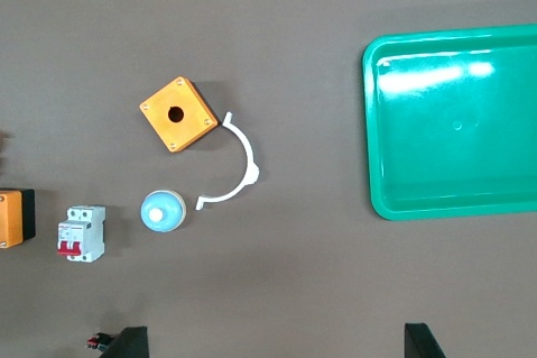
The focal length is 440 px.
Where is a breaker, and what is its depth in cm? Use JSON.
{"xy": [82, 245], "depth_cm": 60.3}
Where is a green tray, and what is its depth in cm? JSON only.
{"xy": [483, 116], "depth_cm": 64.0}
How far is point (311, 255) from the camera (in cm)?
66.6
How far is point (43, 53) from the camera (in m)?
0.64
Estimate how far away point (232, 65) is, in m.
0.64
